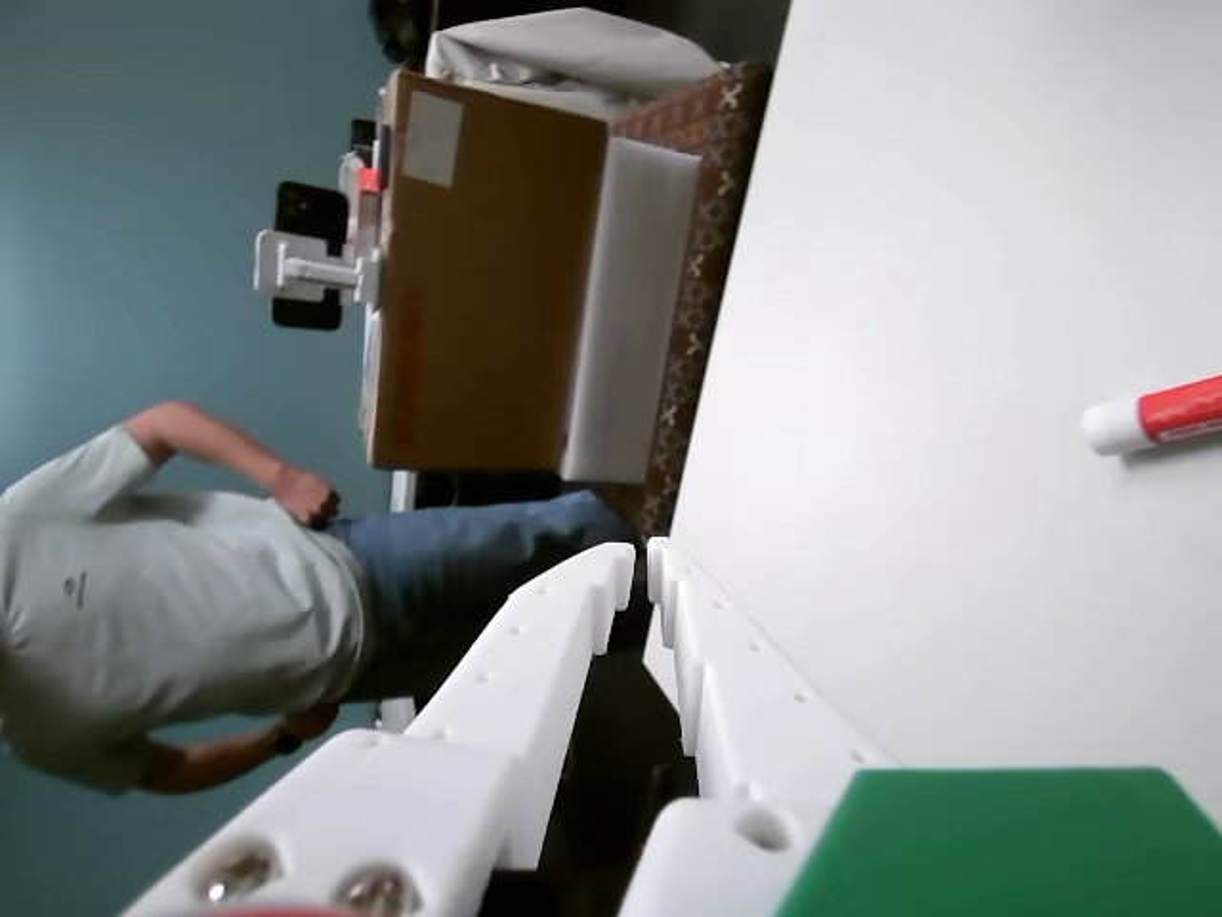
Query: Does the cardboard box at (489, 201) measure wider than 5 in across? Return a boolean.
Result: true
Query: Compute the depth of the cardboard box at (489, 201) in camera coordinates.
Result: 81.8 cm or so.
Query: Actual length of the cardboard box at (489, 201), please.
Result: I'd guess 46.2 cm.
